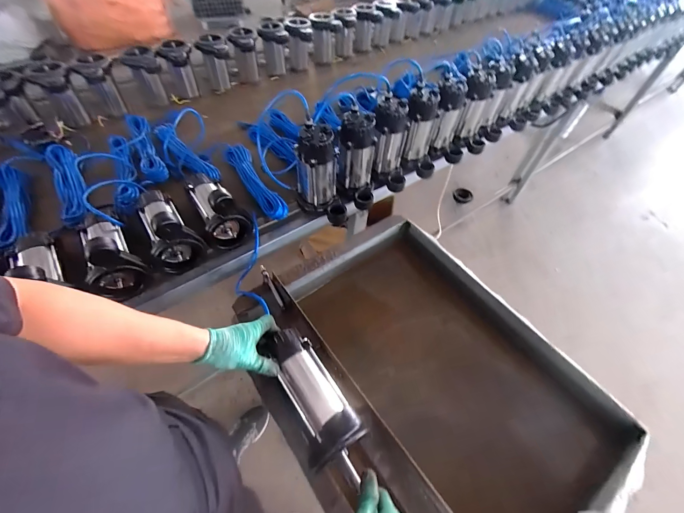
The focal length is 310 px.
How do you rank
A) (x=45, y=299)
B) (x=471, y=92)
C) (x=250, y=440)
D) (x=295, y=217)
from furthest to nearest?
(x=250, y=440) → (x=471, y=92) → (x=295, y=217) → (x=45, y=299)

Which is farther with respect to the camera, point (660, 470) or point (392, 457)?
point (660, 470)

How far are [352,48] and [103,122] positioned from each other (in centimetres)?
124.8

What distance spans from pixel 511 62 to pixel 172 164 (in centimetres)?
125.2

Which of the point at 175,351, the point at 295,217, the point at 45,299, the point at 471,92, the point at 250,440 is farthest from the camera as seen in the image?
the point at 250,440

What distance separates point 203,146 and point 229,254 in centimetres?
53.4

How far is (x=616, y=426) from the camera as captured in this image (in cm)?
62.8

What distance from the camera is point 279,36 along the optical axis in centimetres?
135.6

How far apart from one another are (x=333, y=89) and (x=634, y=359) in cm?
208.7

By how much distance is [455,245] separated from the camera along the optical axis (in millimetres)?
1922

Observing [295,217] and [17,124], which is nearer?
[295,217]

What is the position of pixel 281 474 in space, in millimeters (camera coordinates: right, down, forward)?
(-238, 863, 1229)

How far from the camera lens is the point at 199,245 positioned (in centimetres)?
74.1

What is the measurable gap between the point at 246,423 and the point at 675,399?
206.0cm

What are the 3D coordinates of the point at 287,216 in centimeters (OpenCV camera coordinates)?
(-16.4, -12.1, 92.9)

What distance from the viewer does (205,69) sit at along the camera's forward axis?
4.545ft

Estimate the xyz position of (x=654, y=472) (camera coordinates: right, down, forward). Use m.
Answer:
(1.392, 0.961, 1.383)

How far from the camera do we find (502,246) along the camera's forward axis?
80.19 inches

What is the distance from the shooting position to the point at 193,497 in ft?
1.15

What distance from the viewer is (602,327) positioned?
1819 mm

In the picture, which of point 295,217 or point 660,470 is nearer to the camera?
point 295,217

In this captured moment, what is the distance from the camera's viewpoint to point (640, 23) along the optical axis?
1.48 metres

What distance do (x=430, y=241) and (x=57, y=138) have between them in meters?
1.30
